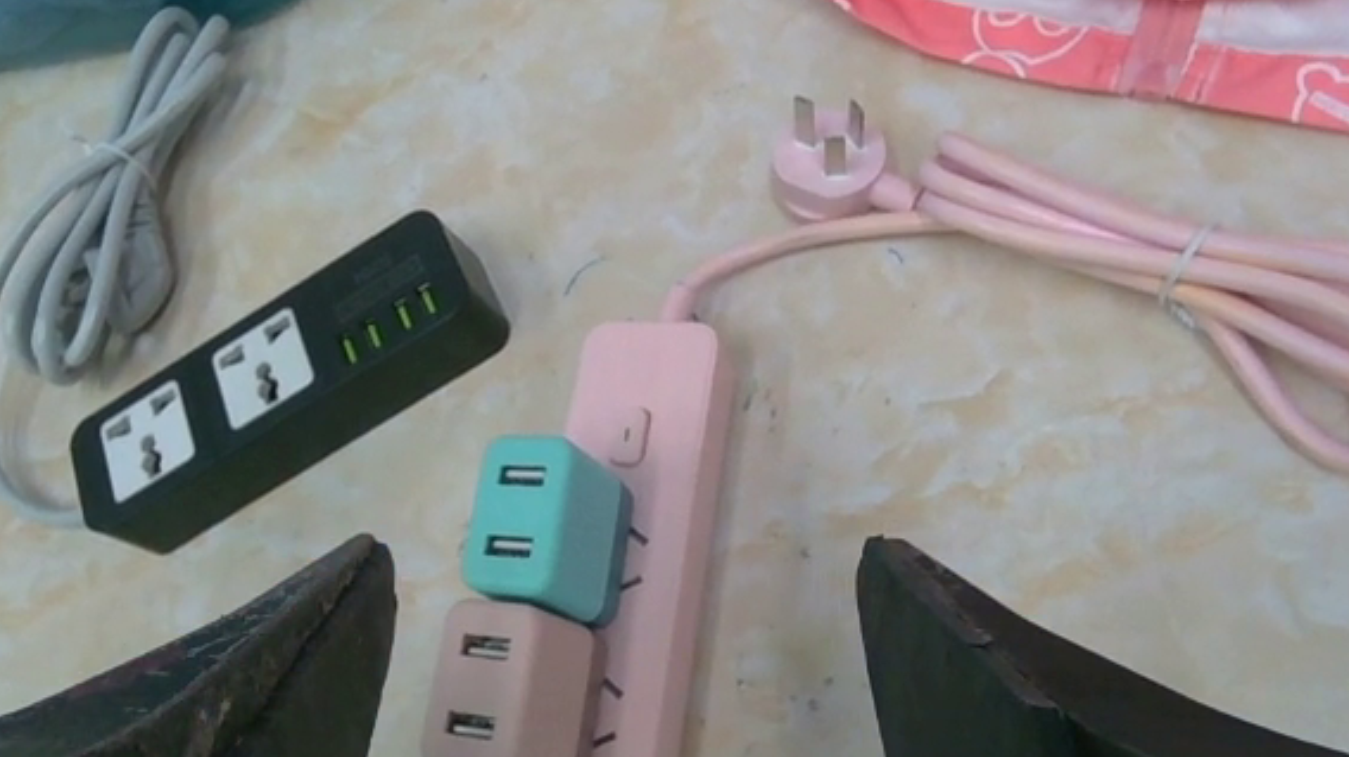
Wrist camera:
[request] What horizontal direction, left or right, takes the pink power strip located at [654, 387] to the black power strip located at [374, 333] in this picture?
[reply] left
[request] if the fingers only open to 30 mm, is the black power strip located at [374, 333] narrow enough for them?
[reply] no
